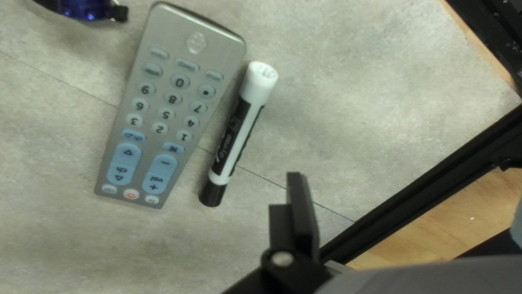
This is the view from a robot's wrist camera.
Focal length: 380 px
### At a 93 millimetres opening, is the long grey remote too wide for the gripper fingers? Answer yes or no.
no

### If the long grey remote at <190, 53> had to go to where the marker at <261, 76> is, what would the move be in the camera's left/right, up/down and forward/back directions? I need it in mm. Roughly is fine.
34 millimetres to the right, 4 millimetres down, 27 millimetres forward

